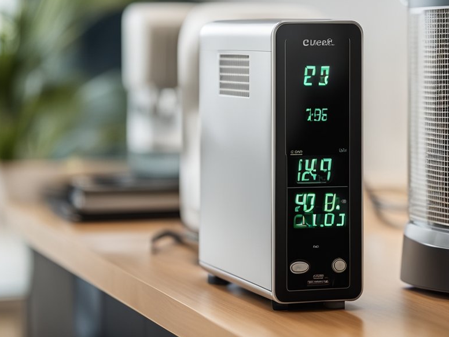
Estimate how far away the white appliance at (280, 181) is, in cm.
122.0
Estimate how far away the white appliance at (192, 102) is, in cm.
162.5
